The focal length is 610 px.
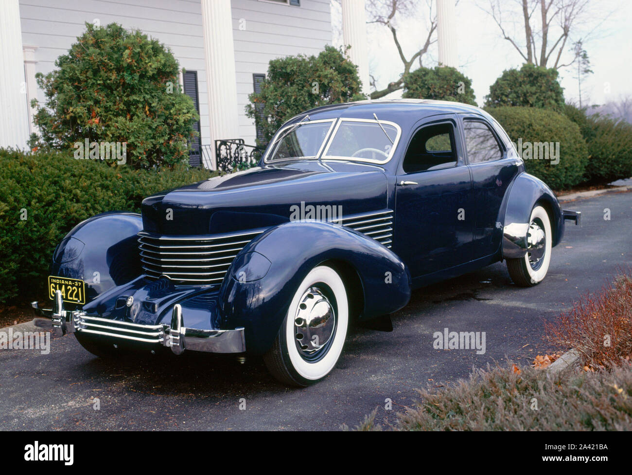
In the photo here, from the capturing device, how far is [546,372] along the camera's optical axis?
3.00m

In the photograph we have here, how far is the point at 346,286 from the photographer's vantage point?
4.29 metres

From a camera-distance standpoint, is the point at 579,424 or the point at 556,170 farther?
the point at 556,170

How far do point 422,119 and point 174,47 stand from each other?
1043cm

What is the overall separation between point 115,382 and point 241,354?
1.10m

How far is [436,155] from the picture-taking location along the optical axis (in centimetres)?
596

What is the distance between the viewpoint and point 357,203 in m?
4.71

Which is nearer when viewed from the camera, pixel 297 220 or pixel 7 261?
pixel 297 220

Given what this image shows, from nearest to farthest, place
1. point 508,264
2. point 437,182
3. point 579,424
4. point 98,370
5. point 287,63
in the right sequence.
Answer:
point 579,424 < point 98,370 < point 437,182 < point 508,264 < point 287,63

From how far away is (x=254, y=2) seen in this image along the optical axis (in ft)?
52.1

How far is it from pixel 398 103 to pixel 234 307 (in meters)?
2.81

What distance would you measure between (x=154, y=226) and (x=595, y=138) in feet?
50.7

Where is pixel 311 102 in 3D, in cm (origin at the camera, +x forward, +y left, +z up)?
(1041, 8, 230)

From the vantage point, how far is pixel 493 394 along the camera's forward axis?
291 cm

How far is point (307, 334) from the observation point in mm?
3875

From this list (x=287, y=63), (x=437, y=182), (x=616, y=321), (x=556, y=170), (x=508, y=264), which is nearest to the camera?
(x=616, y=321)

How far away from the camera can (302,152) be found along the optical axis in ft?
17.8

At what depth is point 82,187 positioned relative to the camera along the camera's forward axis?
6.12m

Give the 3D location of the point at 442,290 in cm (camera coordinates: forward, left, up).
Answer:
(654, -136, -57)

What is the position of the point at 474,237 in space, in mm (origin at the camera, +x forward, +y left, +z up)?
(5715, -1487, -2)

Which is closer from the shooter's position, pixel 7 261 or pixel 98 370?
pixel 98 370

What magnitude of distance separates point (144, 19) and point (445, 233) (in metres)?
10.8

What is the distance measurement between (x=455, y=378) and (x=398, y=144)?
206cm
